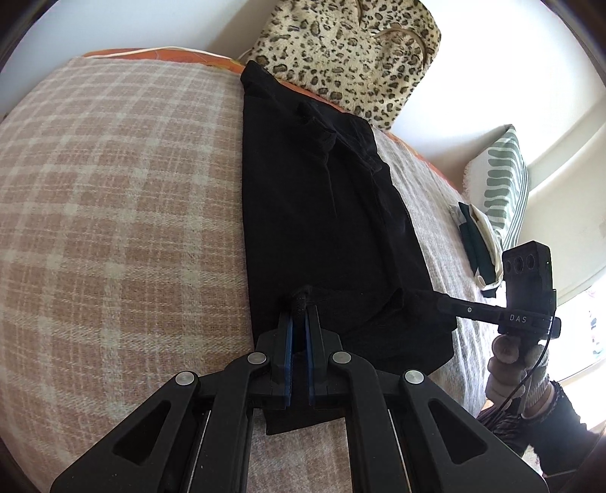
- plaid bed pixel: (114, 212)
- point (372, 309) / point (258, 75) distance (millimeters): 324
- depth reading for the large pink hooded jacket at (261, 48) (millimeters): large pink hooded jacket not found
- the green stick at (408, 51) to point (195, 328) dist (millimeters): no green stick in this image
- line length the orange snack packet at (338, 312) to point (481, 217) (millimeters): orange snack packet not visible
